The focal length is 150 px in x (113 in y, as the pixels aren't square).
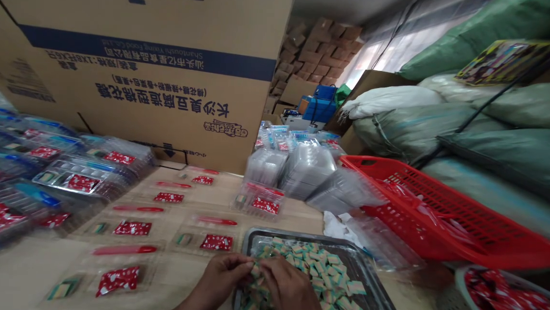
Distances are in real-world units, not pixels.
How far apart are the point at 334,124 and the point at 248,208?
1.434 m

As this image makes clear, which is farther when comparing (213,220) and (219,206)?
(219,206)

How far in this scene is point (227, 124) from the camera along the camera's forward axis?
0.443 metres

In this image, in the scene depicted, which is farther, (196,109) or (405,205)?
(405,205)

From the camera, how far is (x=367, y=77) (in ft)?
3.900

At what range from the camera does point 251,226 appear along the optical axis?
0.423 metres

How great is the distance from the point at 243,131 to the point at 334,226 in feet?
1.494

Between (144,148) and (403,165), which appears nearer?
(144,148)

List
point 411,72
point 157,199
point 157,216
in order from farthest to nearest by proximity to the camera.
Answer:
point 411,72 > point 157,199 > point 157,216

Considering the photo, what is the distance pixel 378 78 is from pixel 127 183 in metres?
1.573

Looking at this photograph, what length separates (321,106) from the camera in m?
1.568

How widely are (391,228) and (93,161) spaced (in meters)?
0.896

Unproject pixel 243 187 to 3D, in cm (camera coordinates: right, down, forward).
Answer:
(-10.9, 14.4, 50.6)

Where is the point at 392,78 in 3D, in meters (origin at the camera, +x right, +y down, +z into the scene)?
(0.738, -0.652, 1.101)

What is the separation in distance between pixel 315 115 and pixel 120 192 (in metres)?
1.670

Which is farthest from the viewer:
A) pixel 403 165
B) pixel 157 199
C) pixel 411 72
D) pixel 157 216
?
pixel 411 72

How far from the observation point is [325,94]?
1645 millimetres

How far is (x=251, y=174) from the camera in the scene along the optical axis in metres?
0.500

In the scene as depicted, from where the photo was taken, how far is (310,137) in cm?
92.8

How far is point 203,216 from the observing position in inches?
16.00

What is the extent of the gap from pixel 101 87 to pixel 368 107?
1352mm

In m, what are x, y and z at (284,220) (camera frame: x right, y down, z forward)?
(0.025, 0.253, 0.462)

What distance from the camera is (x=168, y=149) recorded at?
53.5cm
